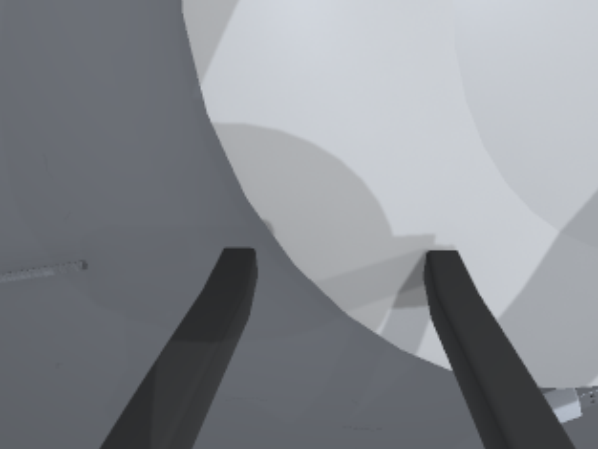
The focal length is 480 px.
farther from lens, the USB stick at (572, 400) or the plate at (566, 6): USB stick
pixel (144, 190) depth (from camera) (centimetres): 13
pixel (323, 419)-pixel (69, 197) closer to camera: pixel (69, 197)
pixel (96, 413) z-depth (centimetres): 21
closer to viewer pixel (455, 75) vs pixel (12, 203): pixel (455, 75)
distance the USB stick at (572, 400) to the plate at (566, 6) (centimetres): 15
